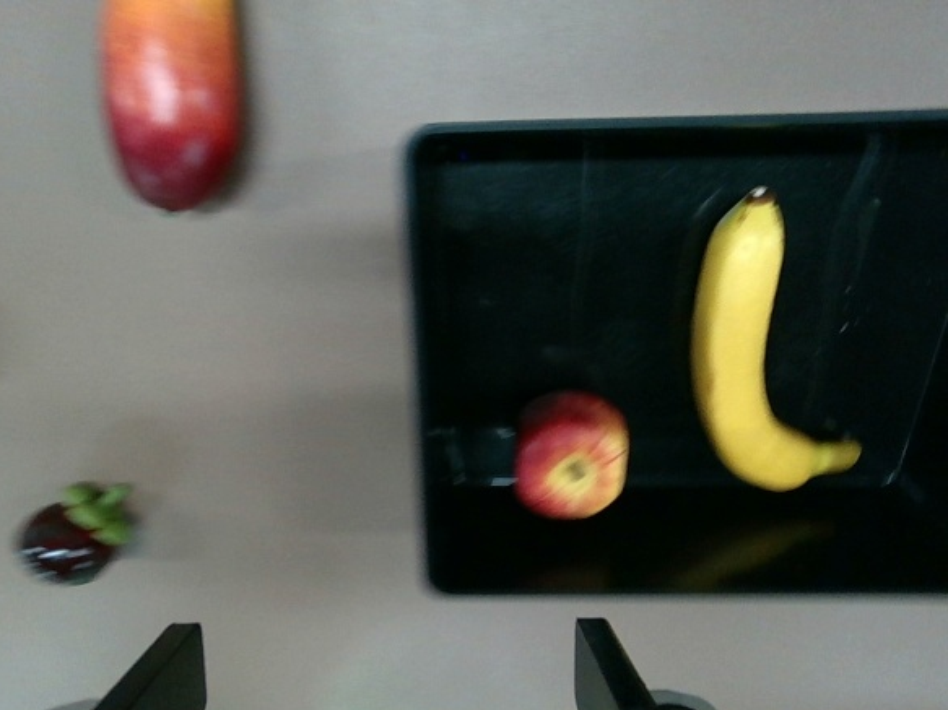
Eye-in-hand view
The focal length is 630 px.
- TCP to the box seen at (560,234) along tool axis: 20.9 centimeters.
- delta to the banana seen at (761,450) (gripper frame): Right by 20.7 centimeters / up by 1.1 centimeters / forward by 21.4 centimeters.
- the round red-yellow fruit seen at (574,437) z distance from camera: 34.9 centimeters.
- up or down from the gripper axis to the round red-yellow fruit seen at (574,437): Up.
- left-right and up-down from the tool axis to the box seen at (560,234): Right by 8.3 centimeters / up by 13.7 centimeters.
